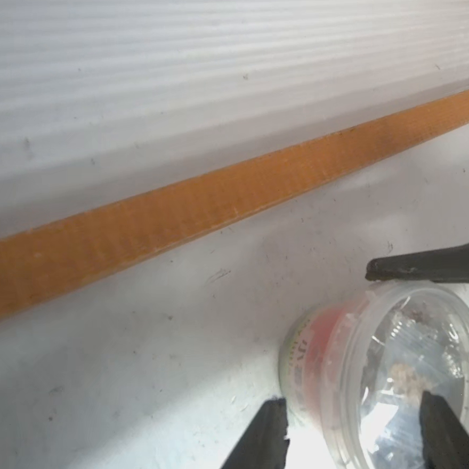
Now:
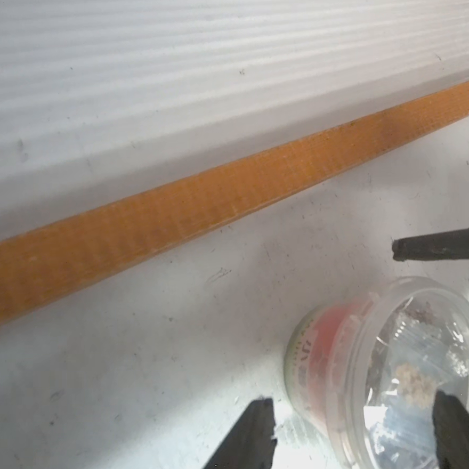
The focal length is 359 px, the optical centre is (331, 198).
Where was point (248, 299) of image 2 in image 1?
[246, 300]
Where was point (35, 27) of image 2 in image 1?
[44, 28]
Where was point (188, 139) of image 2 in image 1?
[191, 141]
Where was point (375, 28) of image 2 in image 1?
[375, 36]
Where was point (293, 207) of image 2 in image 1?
[293, 210]
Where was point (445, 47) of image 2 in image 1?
[443, 57]
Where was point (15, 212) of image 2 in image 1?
[20, 209]
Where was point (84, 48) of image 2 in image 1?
[91, 50]
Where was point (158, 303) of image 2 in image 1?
[158, 302]
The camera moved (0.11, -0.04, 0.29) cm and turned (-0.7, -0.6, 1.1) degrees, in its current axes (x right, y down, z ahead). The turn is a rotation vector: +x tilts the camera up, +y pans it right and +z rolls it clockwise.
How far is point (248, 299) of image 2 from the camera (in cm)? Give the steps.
Match in image 1: (246, 300)
Lens distortion: small, but non-square pixels can throw off triangulation
Estimated depth ≈ 15.8 cm
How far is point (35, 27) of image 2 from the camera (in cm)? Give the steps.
Match in image 1: (44, 28)
Lens distortion: small, but non-square pixels can throw off triangulation
Estimated depth ≈ 13.1 cm
